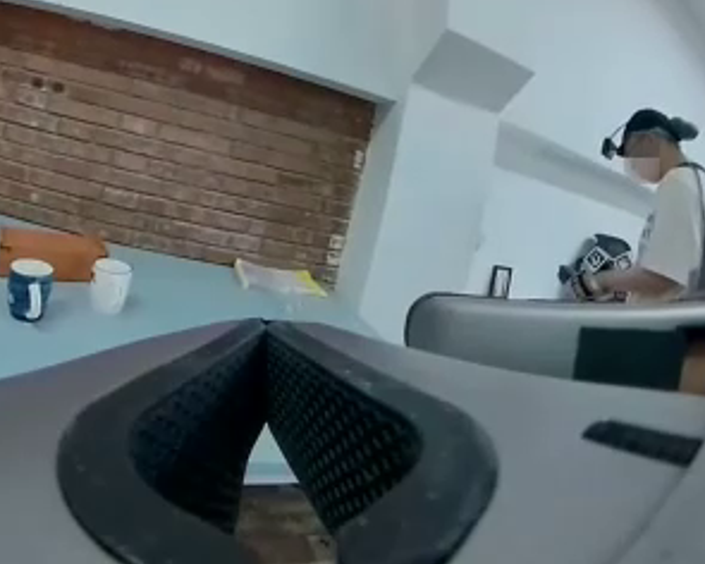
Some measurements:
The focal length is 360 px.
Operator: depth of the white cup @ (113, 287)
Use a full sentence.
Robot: From the lens, the white cup @ (113, 287) is about 22.6 inches away.
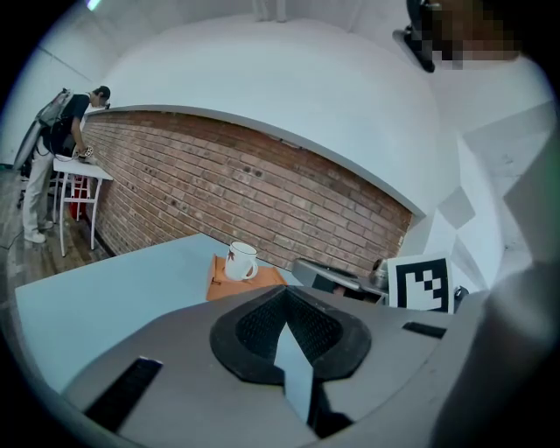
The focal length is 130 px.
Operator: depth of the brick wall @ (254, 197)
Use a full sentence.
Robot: From the lens, the brick wall @ (254, 197) is about 27.3 inches away.
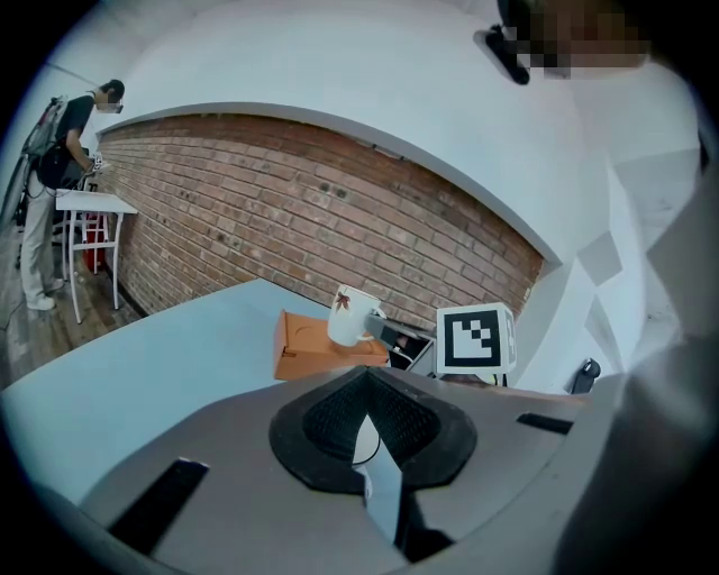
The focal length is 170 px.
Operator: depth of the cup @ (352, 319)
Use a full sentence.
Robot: From the lens, the cup @ (352, 319) is about 10.3 inches away.
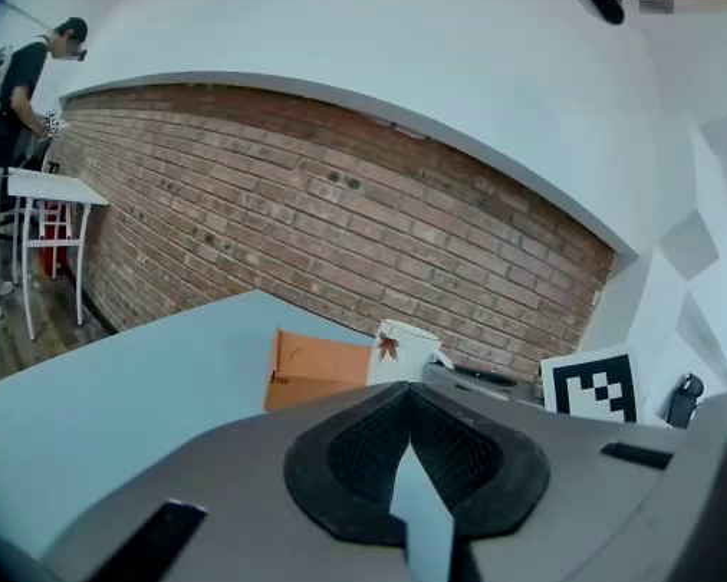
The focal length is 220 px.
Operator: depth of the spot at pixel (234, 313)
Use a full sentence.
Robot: From the lens, the spot at pixel (234, 313) is about 20.4 inches away.
